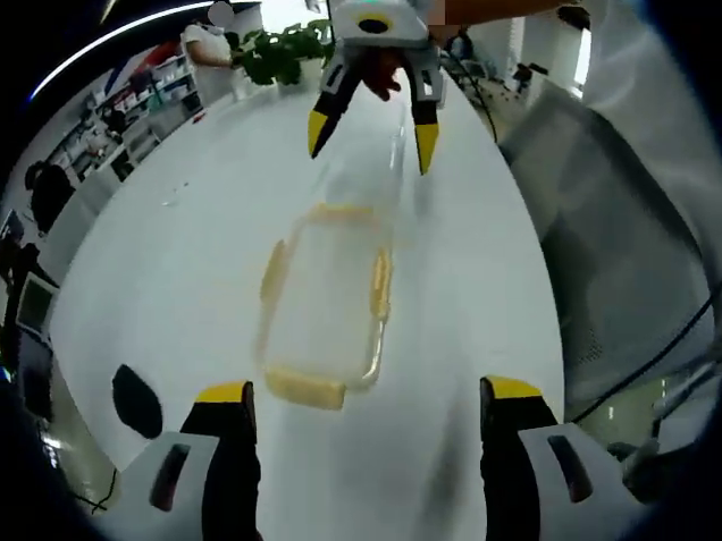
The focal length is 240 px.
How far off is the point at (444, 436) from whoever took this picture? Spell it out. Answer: six inches
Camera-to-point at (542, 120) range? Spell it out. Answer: ten inches
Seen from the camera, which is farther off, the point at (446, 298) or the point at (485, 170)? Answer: the point at (485, 170)
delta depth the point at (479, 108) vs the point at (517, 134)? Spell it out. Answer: seventy-six inches
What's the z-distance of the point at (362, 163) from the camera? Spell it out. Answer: thirteen inches
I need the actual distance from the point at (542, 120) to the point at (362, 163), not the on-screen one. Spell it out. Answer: twelve inches
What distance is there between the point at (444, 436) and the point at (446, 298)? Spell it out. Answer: five inches
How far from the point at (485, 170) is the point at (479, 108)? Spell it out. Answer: one hundred seventeen inches
